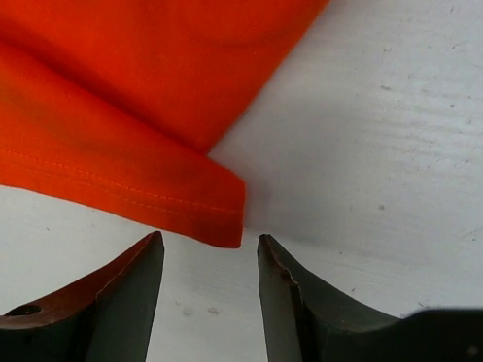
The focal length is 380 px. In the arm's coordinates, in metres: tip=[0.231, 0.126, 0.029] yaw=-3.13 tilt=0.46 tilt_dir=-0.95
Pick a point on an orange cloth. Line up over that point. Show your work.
Orange cloth: at (82, 82)
Spot straight below the gripper: (218, 228)
Gap right in the image ≈ -0.053 m
Gap up in the image ≈ 0.056 m
Image right, in the arm's axes = (cos(yaw), sin(yaw)) = (cos(-3.13), sin(-3.13)) = (-1.000, -0.012)
Image up, in the arm's axes = (-sin(yaw), cos(yaw)) = (0.012, -1.000)
Move = gap right × image right + gap up × image up = -0.053 × (-1.000, -0.012) + 0.056 × (0.012, -1.000) = (0.054, -0.055) m
Target = tip + move = (0.231, 0.126) + (0.054, -0.055) = (0.285, 0.071) m
Distance to move = √(0.054² + (-0.055)²) = 0.077 m
Lined up to begin with (within 0.02 m)? 0.077 ≥ 0.02, so no
